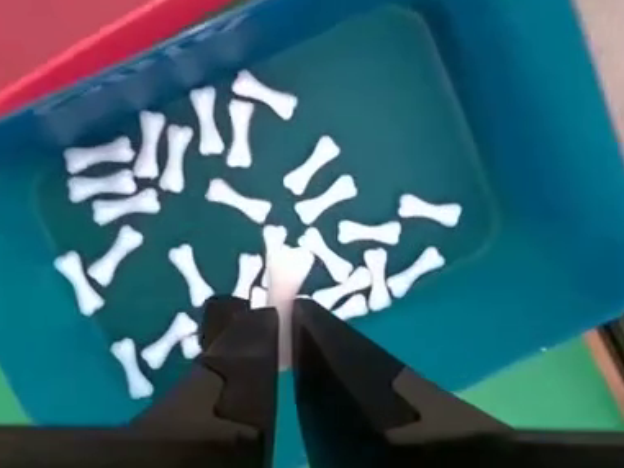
depth from camera for pixel (402,121)
Measure in inches. Return JSON. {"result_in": 8.2}
What's the depth to pixel (557,187)? Measure in inches. Return JSON. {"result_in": 7.6}
i need the depth for pixel (259,241)
Measure in inches. Return JSON. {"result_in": 8.0}
what depth is pixel (284,136) at
Measure in inches. Return JSON. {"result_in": 7.8}
How far away does pixel (449,414) sit from the point where this was shot? Measure in inches. Return JSON. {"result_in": 2.6}
